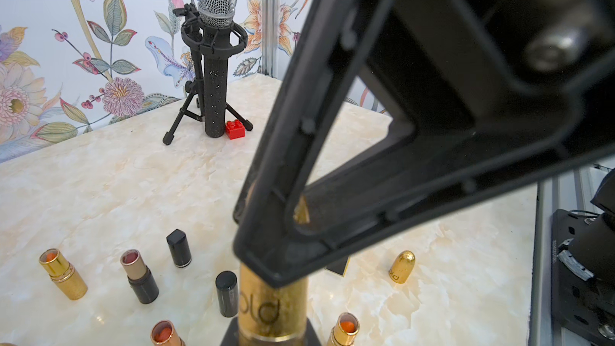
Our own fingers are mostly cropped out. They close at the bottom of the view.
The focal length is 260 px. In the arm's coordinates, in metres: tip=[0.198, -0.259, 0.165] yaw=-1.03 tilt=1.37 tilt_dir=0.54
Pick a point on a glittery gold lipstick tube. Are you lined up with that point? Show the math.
Glittery gold lipstick tube: at (65, 276)
Going straight down, the gripper lands: below the picture
Error right in the picture ≈ -0.195 m
Error up in the picture ≈ 0.100 m
Picture right, in the arm's axes = (cos(yaw), sin(yaw)) = (cos(-1.03), sin(-1.03)) = (0.515, -0.857)
Picture up, in the arm's axes = (-sin(yaw), cos(yaw)) = (0.857, 0.515)
Move = error right * picture right + error up * picture up = -0.195 * (0.515, -0.857) + 0.100 * (0.857, 0.515) = (-0.015, 0.219) m
Goal = tip + move = (0.198, -0.259) + (-0.015, 0.219) = (0.183, -0.040) m
Length of the move = sqrt((-0.015)^2 + 0.219^2) = 0.220 m
Lined up (within 0.02 m)? 0.220 >= 0.02, so no
